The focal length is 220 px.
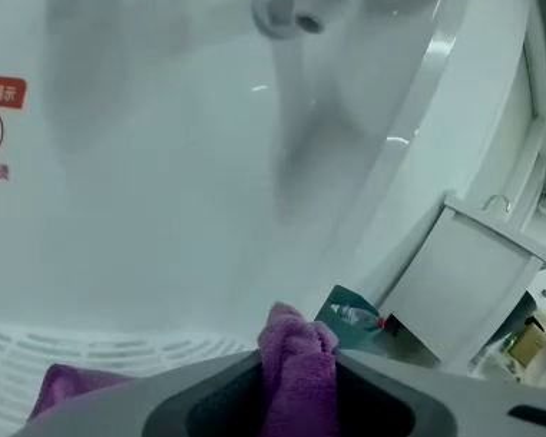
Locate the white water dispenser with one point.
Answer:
(168, 189)

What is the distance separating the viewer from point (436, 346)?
677mm

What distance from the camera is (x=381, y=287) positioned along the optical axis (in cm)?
90.5

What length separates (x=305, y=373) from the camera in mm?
79

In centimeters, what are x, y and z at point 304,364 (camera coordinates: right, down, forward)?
(1.3, 6.6, 8.3)

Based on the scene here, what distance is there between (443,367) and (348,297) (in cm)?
56.9

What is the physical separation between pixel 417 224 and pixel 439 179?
0.211 metres

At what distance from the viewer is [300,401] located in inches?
2.74

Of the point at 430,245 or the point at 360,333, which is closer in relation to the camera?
the point at 360,333

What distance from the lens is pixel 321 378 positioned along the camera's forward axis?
0.253ft

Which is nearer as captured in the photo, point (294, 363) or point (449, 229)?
point (294, 363)

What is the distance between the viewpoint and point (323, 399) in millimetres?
70

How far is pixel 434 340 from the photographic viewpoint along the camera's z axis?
2.266 ft

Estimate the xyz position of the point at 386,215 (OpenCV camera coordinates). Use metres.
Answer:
(0.396, -0.016, 0.696)

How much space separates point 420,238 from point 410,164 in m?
0.428

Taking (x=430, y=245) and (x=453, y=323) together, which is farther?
(x=430, y=245)

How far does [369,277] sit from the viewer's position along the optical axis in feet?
2.683

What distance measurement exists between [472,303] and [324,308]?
649 mm
